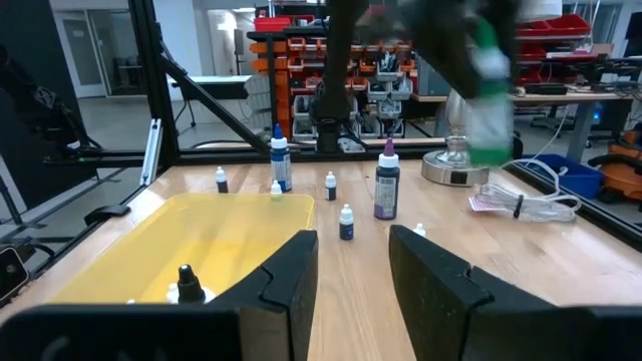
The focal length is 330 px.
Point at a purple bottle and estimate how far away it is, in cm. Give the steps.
Pixel: (386, 186)
Edge pixels: (384, 219), (391, 138)
Span in pixels = √((391 − 384)² + (219 − 138)²) = 81 px
Actual span ≈ 11.9 cm
Distance = focal length × actual span ÷ span in pixels = 330 × 11.9 ÷ 81 = 48.5 cm
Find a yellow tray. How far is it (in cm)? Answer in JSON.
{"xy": [219, 232], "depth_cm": 43.4}
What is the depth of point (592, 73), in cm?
299.5
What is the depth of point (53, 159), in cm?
73.9
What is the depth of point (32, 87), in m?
0.649
